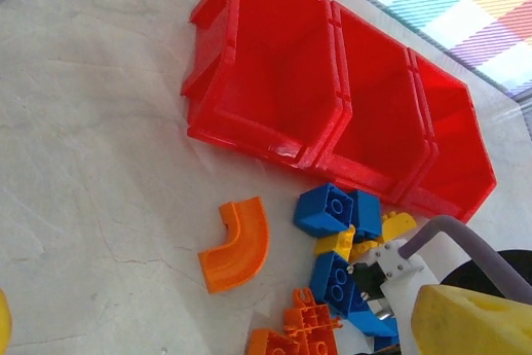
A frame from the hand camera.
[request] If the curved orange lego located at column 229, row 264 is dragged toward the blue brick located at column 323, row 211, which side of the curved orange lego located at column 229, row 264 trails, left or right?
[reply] left
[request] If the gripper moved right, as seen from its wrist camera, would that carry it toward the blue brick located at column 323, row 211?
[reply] yes
